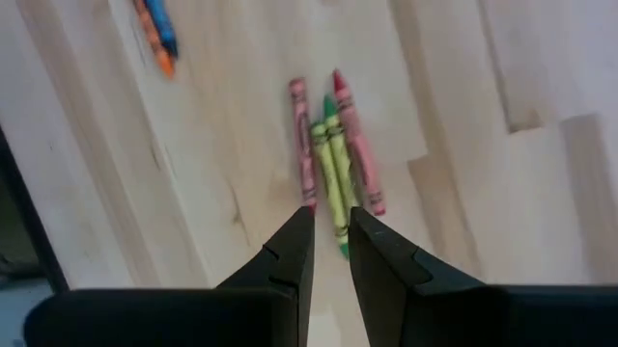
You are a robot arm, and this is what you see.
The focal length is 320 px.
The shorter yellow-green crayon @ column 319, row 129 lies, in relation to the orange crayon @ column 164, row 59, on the right side of it in the image.
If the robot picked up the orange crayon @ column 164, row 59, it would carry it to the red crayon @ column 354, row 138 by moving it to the right in the frame.
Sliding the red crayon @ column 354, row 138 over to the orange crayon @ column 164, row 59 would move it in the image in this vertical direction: up.
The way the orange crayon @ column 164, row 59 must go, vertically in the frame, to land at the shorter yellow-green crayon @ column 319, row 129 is down.
